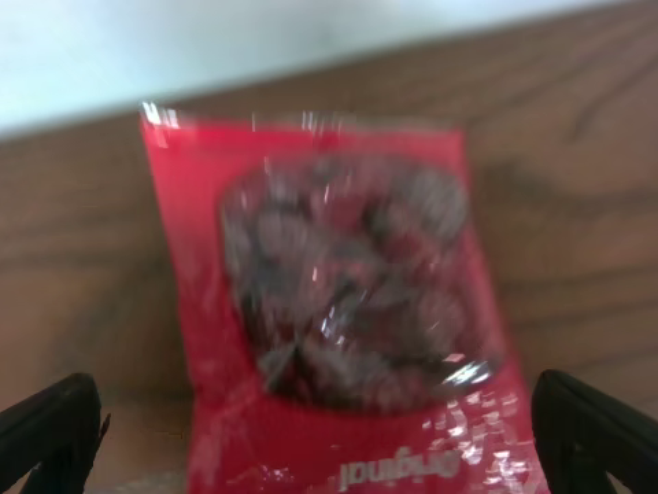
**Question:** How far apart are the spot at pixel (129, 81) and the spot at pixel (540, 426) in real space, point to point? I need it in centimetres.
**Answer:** 17.9

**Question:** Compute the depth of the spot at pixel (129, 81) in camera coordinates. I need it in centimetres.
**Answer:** 17.3

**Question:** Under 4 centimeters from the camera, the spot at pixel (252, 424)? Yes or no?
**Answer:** No.

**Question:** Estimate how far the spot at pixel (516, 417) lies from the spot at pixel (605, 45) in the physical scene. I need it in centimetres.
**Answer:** 17.9

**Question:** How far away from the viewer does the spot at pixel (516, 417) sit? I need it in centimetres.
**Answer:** 12.3

